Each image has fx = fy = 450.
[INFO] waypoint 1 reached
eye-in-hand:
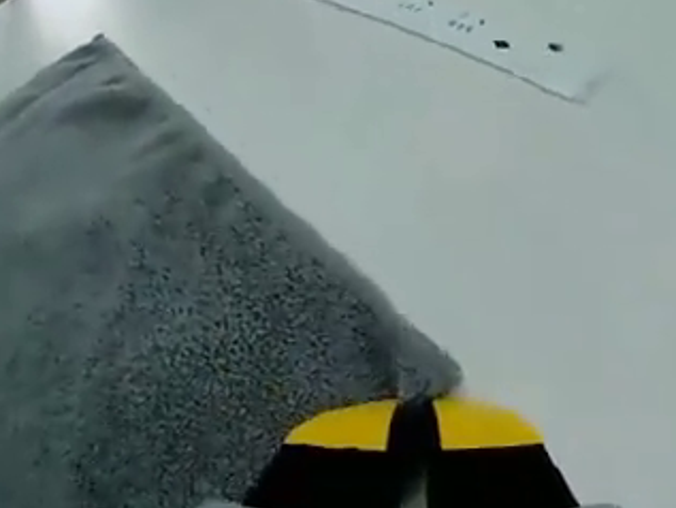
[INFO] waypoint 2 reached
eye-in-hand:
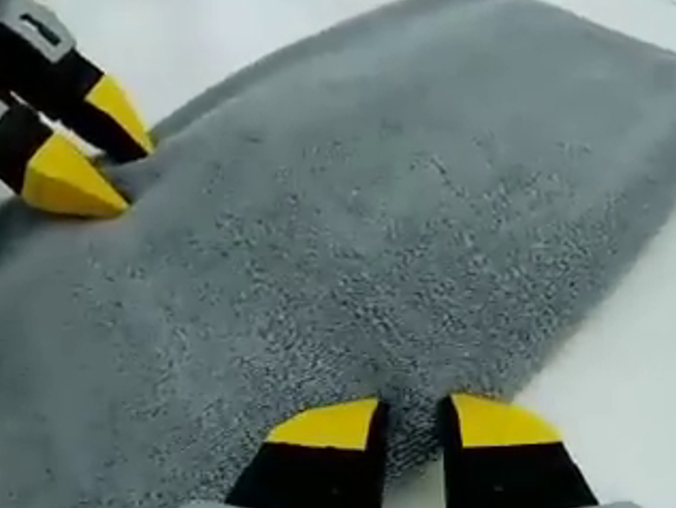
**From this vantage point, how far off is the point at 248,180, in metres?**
0.180 metres.

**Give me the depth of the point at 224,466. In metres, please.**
0.121 metres.

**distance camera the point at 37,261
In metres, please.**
0.170 metres.

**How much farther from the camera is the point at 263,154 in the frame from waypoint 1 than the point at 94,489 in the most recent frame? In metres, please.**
0.083 metres.

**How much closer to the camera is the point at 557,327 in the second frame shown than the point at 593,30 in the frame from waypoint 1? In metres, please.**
0.109 metres.

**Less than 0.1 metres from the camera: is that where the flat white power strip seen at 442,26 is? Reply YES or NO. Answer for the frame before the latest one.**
NO.

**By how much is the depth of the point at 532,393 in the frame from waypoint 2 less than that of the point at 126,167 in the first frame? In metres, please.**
0.065 metres.

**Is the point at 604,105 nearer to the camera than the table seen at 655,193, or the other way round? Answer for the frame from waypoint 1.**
The table seen at 655,193.

